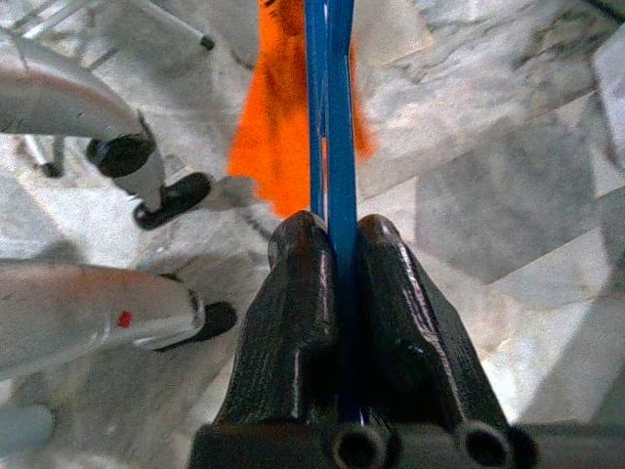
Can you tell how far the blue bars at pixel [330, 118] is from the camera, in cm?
About 8.8 cm
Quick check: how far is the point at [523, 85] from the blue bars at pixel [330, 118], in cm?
About 107.2 cm
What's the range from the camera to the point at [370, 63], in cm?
About 97.7 cm
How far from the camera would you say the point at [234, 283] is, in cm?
About 84.2 cm
